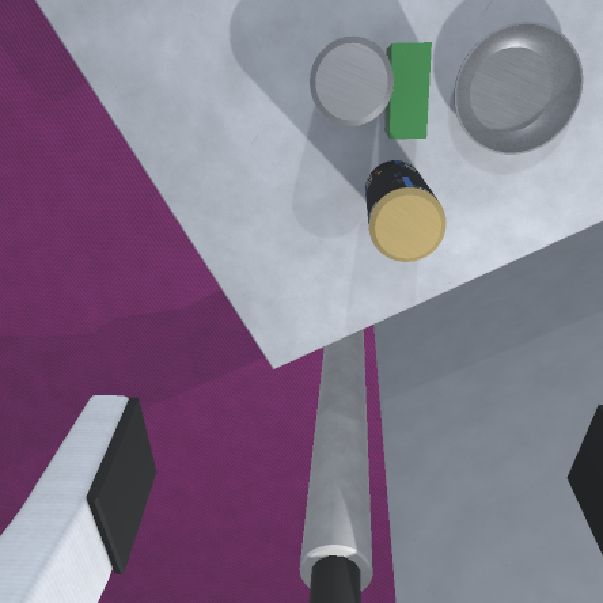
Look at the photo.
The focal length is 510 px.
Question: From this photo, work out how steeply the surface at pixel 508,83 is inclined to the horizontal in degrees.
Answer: 0 deg

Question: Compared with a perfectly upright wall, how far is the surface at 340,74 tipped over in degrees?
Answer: 90 deg

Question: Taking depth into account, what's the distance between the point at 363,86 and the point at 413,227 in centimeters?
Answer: 9.8 centimetres

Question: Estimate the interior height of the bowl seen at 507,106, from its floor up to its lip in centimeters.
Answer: 2.1 centimetres

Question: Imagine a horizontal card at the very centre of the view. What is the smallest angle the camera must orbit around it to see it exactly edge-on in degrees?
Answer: 66 deg

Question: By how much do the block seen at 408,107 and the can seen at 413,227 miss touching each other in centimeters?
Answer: 2.5 centimetres

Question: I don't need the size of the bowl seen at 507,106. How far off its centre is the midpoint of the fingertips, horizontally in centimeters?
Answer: 14.2 centimetres

